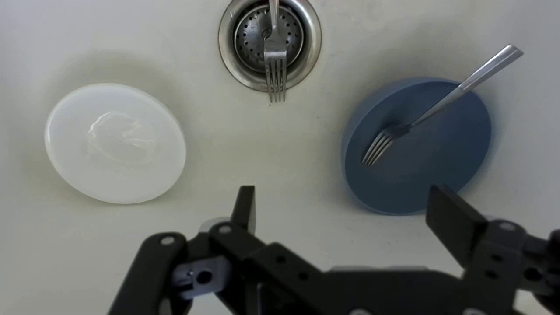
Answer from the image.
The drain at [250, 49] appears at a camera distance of 35.9 centimetres.
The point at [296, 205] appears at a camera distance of 45.2 centimetres.
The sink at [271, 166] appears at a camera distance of 42.8 centimetres.
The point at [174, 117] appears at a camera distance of 34.7 centimetres.
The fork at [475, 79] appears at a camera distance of 32.0 centimetres.
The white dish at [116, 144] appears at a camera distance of 35.0 centimetres.
